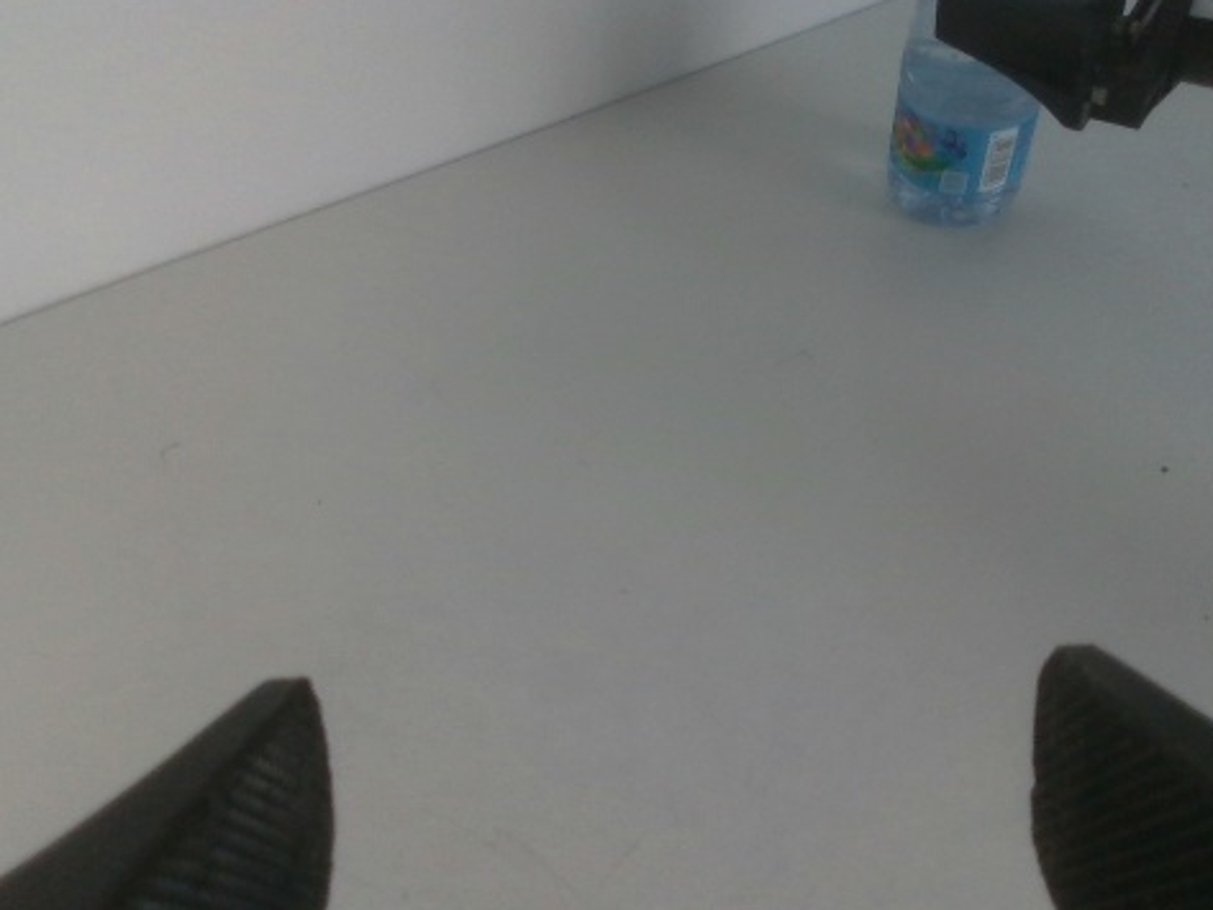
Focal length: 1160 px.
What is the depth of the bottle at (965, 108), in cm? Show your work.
True size ≈ 6.2 cm
Opposite edges: (899, 100), (1033, 118)
Size in pixels = √((1033 − 899)² + (118 − 100)²) = 135 px
Depth = focal length × true size / size in pixels = 1160 × 6.2 / 135 = 53.3 cm
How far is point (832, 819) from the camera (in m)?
0.392
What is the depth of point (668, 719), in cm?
41.8
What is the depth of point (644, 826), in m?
0.394
